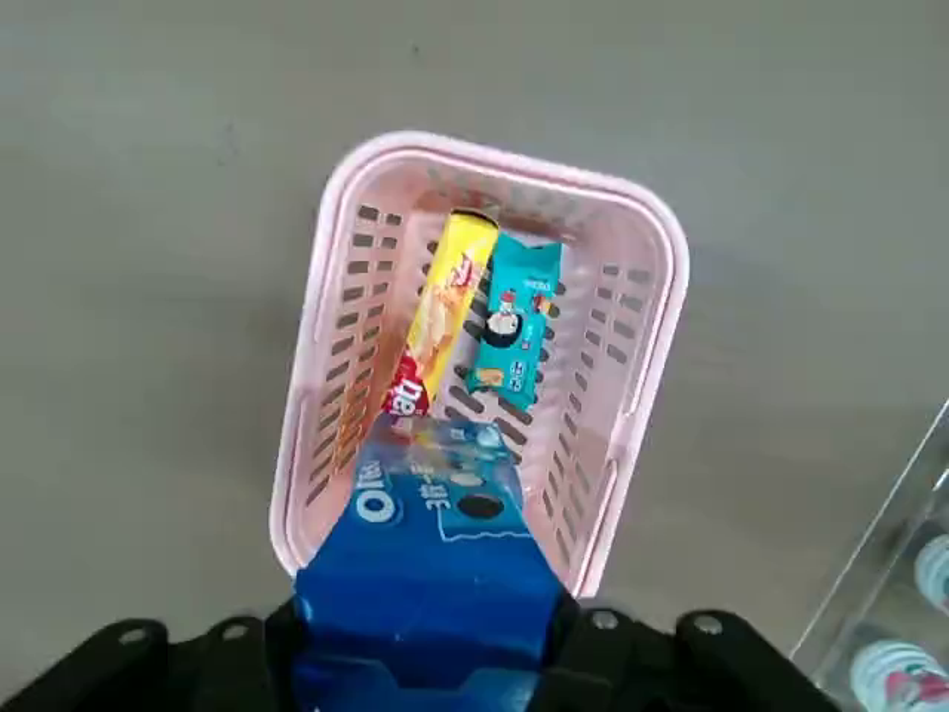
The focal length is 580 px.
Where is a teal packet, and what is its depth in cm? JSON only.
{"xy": [525, 273], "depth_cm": 42.2}
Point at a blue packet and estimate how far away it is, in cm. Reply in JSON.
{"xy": [430, 582], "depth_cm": 12.0}
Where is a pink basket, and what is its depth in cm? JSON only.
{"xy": [364, 281], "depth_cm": 37.3}
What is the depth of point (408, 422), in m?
0.230
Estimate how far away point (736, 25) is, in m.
0.417
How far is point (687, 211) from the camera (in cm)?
44.3
